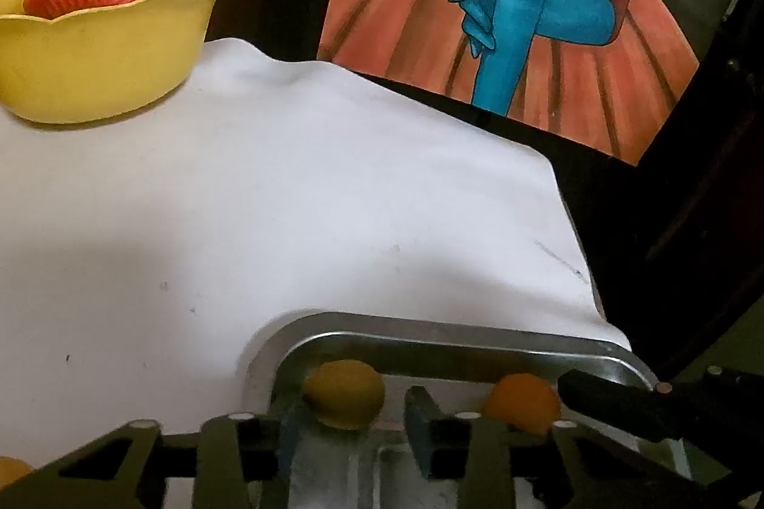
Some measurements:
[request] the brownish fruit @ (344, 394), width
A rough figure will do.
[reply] 3 centimeters
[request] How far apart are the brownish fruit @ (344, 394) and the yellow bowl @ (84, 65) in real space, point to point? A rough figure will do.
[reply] 23 centimeters
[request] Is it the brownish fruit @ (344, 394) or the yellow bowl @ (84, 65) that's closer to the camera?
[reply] the brownish fruit
